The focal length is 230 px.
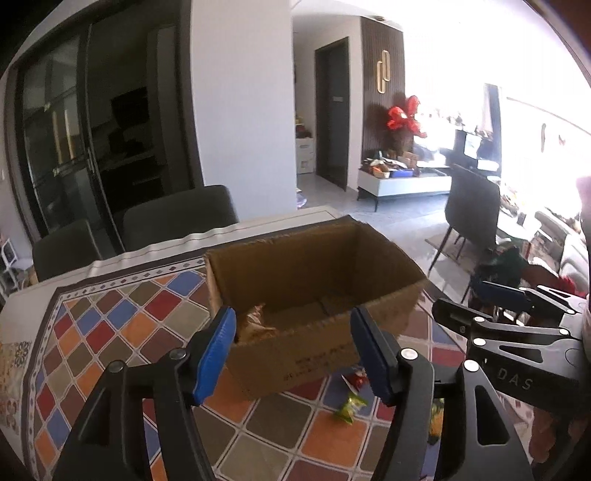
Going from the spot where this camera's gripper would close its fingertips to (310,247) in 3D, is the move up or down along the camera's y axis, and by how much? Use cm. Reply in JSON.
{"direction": "up", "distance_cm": 4.0}

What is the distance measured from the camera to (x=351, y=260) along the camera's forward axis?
36.3cm

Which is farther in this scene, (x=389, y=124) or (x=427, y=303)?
(x=389, y=124)

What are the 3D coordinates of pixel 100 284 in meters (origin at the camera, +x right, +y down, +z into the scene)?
(-0.506, 0.088, 0.436)

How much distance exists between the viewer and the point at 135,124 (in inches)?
88.31

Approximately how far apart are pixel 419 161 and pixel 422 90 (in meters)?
1.017

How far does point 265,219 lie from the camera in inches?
26.45

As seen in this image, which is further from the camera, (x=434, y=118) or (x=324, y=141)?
(x=324, y=141)

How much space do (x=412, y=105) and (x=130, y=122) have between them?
369.7 cm

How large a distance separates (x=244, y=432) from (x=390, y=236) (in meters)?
2.019

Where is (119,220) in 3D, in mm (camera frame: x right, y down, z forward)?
(-2271, -403, 2343)

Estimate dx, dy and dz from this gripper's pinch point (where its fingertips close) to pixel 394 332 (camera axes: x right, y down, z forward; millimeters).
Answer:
(134, 70, 132)

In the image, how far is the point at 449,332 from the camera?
31.4cm

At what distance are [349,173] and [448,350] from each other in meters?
2.688

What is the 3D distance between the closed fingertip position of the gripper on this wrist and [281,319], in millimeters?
241

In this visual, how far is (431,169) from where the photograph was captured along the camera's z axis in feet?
8.537

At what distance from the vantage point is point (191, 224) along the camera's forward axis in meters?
0.632

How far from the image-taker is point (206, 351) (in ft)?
0.258

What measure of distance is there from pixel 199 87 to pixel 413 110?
2.415 meters

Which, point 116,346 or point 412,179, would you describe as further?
point 412,179

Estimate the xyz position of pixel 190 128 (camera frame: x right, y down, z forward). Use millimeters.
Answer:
(-565, -674, 1032)

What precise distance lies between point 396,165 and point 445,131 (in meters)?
1.421

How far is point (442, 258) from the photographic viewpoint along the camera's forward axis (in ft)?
5.455

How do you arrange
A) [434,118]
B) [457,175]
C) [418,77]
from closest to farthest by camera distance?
[457,175]
[418,77]
[434,118]

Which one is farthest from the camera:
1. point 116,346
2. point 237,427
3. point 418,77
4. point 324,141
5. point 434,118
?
point 324,141

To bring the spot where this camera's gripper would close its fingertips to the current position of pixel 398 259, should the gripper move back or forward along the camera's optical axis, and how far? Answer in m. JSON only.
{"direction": "forward", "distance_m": 0.141}

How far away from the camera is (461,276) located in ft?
4.778
